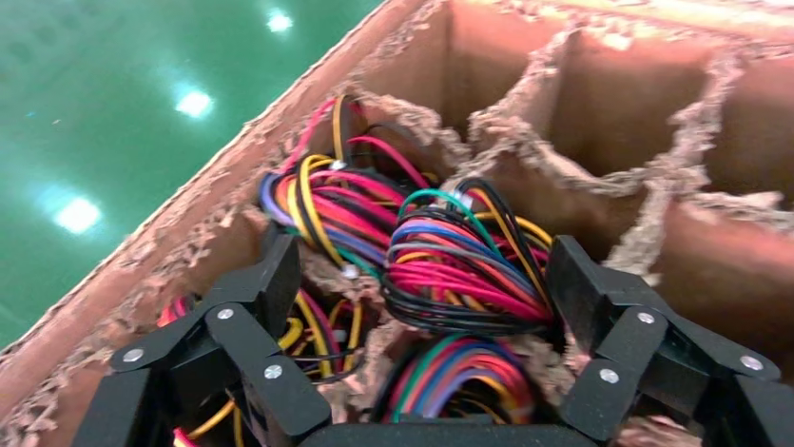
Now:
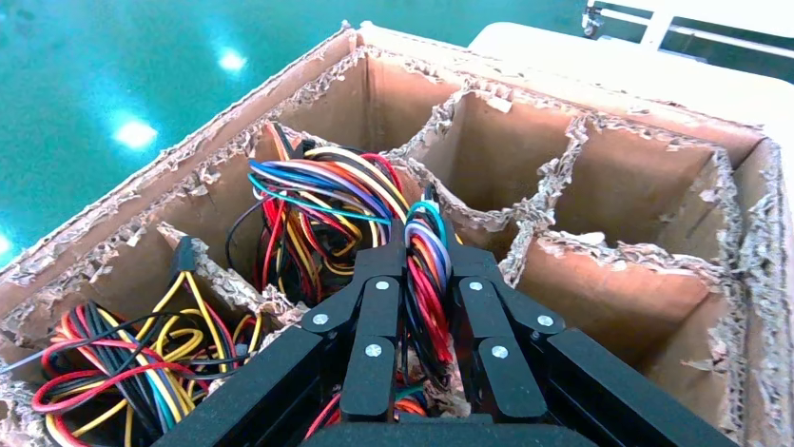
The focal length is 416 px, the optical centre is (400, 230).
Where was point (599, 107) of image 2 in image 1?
[756, 32]
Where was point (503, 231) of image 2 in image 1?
[633, 195]
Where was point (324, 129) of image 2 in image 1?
[407, 88]
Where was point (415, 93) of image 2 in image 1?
[506, 37]
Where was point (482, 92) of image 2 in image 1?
[593, 29]
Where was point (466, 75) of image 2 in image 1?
[573, 9]
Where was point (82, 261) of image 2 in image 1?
[181, 244]
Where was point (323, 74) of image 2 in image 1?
[405, 23]
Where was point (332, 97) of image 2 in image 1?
[414, 49]
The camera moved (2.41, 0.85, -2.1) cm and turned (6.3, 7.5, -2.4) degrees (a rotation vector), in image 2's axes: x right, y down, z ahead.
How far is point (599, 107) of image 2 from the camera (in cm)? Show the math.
Match in image 1: (756, 32)
Lens distortion: small
Corrected for the turn = (756, 32) rotated by (-6.3, -7.5, 2.4) degrees = (665, 113)
Disparity in x = 665 - 599 = 66 px
Pixels from centre = 665 - 400 = 265 px
Depth = (focal length * move right - pixels from centre * move ahead) / disparity = (416 * 2.41 - 265 * (-2.1)) / 66 = (1002.56 - (-556.5)) / 66 = 1559.06 / 66 = 23.6 cm
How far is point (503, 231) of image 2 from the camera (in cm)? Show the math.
Match in image 1: (633, 195)
Lens distortion: small
Corrected for the turn = (633, 195) rotated by (-6.3, -7.5, 2.4) degrees = (566, 250)
Disparity in x = 566 - 503 = 63 px
Pixels from centre = 566 - 400 = 166 px
Depth = (focal length * move right - pixels from centre * move ahead) / disparity = (416 * 2.41 - 166 * (-2.1)) / 63 = (1002.56 - (-348.6)) / 63 = 1351.16 / 63 = 21.4 cm
